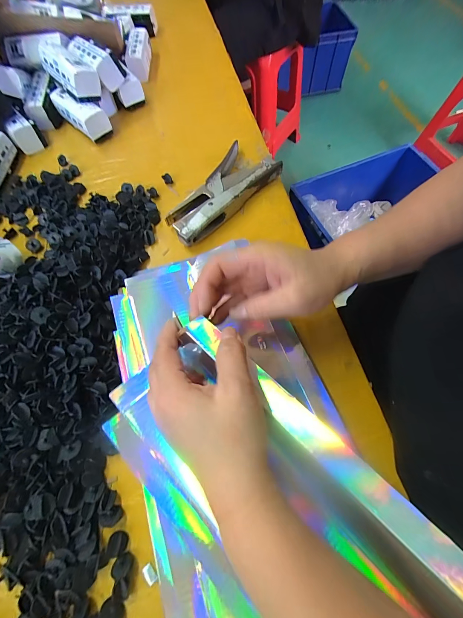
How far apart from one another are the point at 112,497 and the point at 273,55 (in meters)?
1.34

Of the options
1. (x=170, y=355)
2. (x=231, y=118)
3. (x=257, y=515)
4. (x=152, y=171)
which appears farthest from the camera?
(x=231, y=118)

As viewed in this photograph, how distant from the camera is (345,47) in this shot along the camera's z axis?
4.913 ft

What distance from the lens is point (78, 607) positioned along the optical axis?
21.7 cm

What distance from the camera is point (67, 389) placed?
26.7 cm

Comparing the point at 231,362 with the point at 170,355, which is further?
the point at 170,355

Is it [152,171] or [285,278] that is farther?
[152,171]

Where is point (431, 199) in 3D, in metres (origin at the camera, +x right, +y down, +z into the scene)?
(0.186, -0.102, 0.257)

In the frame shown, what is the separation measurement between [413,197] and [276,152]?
128.4 cm

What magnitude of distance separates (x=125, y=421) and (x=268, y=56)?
4.227ft

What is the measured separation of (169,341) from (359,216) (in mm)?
942

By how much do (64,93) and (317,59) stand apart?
160.8 cm

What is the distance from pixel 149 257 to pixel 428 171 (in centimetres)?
133.2

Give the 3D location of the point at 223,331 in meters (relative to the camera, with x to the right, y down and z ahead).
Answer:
(-0.006, 0.018, 0.222)

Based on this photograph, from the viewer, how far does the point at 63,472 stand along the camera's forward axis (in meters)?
0.25

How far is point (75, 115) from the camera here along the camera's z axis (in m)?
0.43

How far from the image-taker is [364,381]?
0.28 metres

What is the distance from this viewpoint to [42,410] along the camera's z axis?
0.870 feet

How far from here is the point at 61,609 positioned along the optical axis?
0.21m

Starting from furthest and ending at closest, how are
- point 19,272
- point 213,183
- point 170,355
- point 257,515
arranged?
point 213,183 → point 19,272 → point 170,355 → point 257,515

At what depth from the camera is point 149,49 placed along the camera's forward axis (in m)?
0.53

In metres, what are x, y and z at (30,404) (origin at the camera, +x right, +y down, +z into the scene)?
(-0.190, 0.090, 0.260)
